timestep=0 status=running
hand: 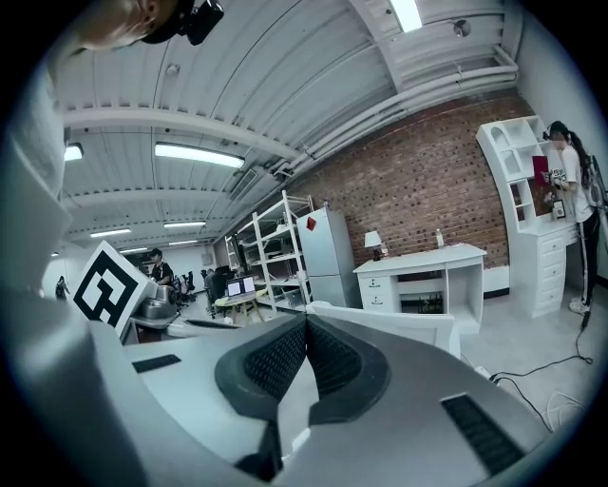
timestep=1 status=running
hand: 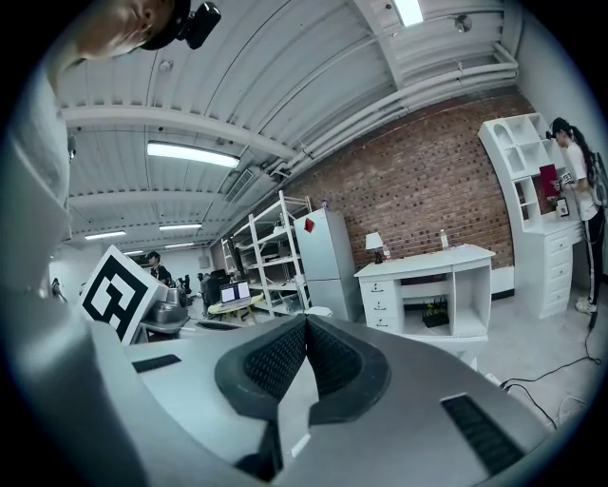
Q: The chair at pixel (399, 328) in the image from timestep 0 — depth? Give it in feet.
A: 1.0
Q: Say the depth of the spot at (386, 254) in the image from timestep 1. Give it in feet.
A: 4.9
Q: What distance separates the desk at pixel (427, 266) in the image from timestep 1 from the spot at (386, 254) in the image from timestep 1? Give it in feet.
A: 1.9
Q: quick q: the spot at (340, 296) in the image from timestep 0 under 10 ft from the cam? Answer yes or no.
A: Yes
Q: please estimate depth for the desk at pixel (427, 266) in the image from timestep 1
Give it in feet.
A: 3.1
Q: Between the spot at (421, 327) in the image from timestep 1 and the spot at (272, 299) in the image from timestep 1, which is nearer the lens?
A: spot at (421, 327) in the image from timestep 1
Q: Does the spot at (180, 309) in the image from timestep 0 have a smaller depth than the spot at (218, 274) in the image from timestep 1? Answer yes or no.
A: No
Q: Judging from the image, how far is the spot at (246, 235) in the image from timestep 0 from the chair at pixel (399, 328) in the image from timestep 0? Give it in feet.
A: 12.6
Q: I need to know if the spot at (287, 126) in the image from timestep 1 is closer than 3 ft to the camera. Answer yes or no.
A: No
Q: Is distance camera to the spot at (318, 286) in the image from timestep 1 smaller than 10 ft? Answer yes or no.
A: Yes
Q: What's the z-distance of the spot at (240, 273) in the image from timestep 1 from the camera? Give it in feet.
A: 9.6
